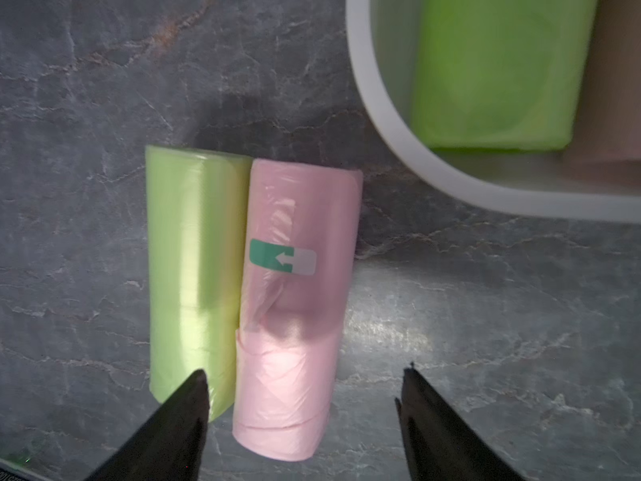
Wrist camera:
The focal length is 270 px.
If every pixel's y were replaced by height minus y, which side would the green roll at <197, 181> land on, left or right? left
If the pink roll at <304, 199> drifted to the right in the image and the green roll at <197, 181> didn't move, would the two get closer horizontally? no
